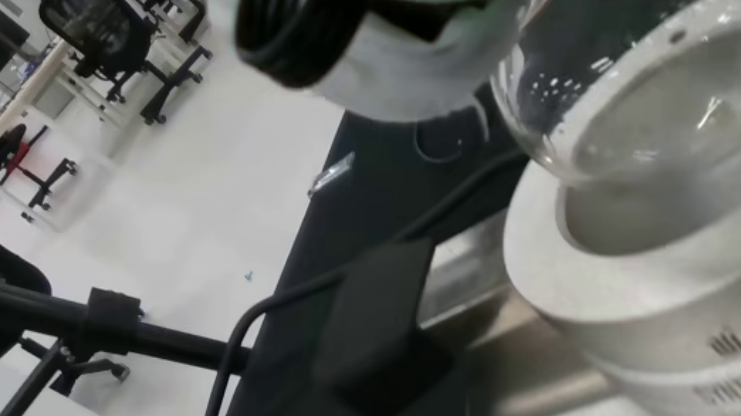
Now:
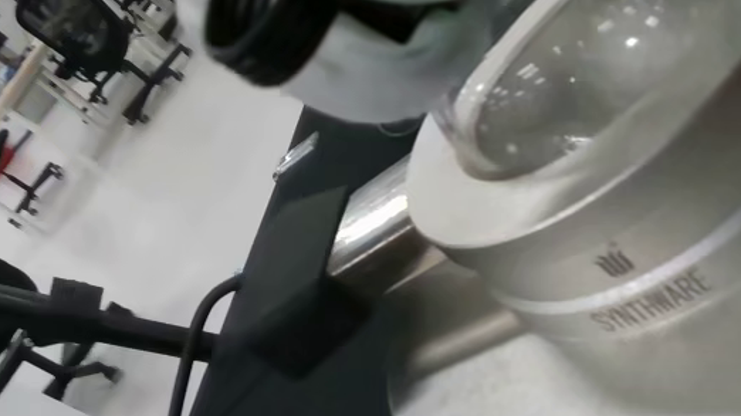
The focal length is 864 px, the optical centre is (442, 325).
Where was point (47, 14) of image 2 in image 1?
[70, 13]
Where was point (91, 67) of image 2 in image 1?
[111, 66]
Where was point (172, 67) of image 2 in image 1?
[192, 69]
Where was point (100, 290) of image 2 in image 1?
[136, 301]
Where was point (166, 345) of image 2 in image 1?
[198, 357]
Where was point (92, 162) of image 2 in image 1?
[108, 160]
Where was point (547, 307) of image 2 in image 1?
[648, 377]
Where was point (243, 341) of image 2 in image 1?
[329, 384]
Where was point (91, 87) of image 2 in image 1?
[110, 85]
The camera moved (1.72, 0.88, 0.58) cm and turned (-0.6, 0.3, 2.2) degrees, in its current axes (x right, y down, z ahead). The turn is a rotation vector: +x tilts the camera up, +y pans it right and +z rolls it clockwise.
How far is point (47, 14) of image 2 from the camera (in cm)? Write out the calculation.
In image 1: (70, 13)
Lens distortion: small
Without the rotation = (70, 13) rotated by (0.6, -0.3, -2.2) degrees = (51, 17)
Shift in x = 51 - 47 = 4 px, too small to triangulate
Estimated depth ~ 514.5 cm
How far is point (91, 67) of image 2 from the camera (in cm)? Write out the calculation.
In image 1: (111, 66)
Lens distortion: small
Without the rotation = (111, 66) rotated by (0.6, -0.3, -2.2) degrees = (95, 69)
Shift in x = 95 - 91 = 4 px, too small to triangulate
Estimated depth ~ 536.0 cm
